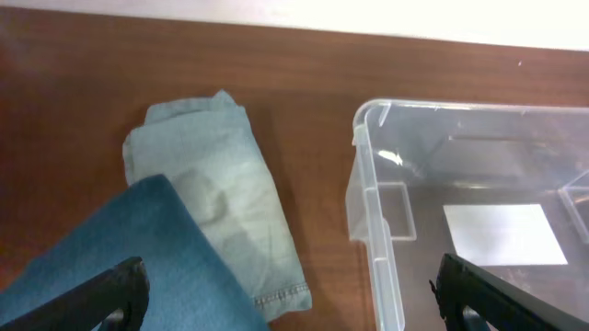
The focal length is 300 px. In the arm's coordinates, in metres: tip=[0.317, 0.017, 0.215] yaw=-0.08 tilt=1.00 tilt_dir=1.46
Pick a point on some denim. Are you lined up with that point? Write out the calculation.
Denim: at (142, 226)
Going straight down, the gripper lands at: (282, 321)
Error right in the image ≈ -0.113 m
Error up in the image ≈ 0.059 m
Image right, in the arm's axes = (cos(yaw), sin(yaw)) = (cos(-0.08), sin(-0.08)) = (0.997, -0.080)
Image up, in the arm's axes = (-sin(yaw), cos(yaw)) = (0.080, 0.997)
Move = error right × image right + error up × image up = -0.113 × (0.997, -0.080) + 0.059 × (0.080, 0.997) = (-0.108, 0.068) m
New position = tip + move = (0.317, 0.017) + (-0.108, 0.068) = (0.209, 0.085) m
Distance to move = √((-0.108)² + 0.068²) = 0.128 m
Lined up (within 0.02 m)? 0.128 ≥ 0.02, so no
